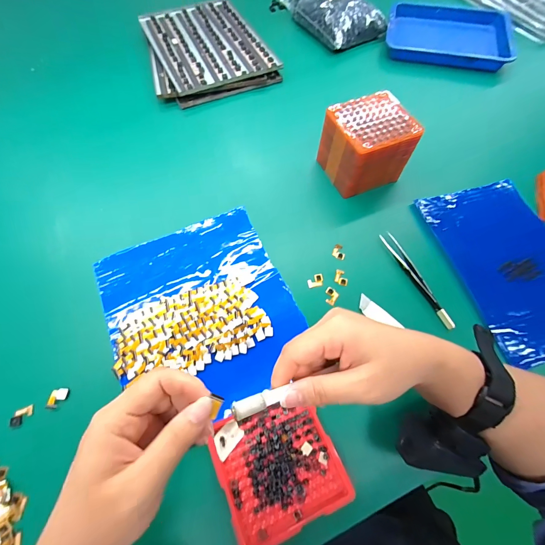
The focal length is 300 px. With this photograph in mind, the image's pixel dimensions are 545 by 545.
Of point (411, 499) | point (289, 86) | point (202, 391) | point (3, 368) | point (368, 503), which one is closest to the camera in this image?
point (202, 391)

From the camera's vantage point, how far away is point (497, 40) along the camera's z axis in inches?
21.78

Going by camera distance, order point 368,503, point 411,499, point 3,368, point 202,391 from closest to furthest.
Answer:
point 202,391, point 368,503, point 3,368, point 411,499

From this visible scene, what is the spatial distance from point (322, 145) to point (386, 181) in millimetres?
100

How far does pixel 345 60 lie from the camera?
21.28 inches

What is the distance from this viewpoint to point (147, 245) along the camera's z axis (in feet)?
1.206

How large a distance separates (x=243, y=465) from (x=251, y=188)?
1.078 feet

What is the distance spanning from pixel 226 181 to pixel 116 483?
36.7cm

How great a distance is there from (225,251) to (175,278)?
0.220 feet

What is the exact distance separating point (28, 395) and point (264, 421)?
0.266 metres

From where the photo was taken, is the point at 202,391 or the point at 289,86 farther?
the point at 289,86

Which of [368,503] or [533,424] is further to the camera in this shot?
[368,503]

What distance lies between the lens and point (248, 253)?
0.359m

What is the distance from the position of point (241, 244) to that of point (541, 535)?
0.373 m

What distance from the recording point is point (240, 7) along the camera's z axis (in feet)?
2.075

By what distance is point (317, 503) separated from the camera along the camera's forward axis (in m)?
0.249

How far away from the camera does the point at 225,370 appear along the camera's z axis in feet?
0.987

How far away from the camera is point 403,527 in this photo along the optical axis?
34.3 centimetres

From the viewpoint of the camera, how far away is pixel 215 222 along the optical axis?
38.0cm

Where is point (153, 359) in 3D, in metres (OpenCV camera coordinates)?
(-0.121, 0.089, 0.304)

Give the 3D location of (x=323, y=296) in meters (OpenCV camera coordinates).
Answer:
(0.058, 0.027, 0.336)

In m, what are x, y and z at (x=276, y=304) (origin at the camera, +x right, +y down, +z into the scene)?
(0.005, 0.036, 0.330)
